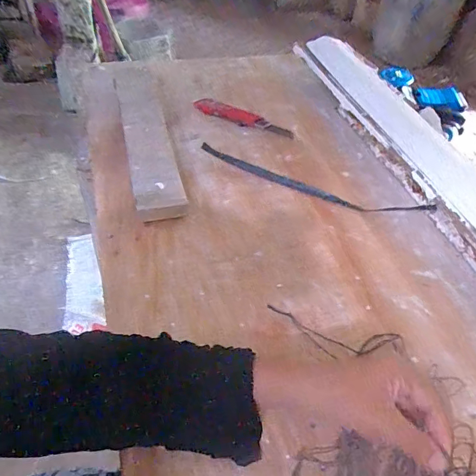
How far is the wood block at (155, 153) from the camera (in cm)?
66.2
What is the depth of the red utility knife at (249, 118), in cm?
72.0
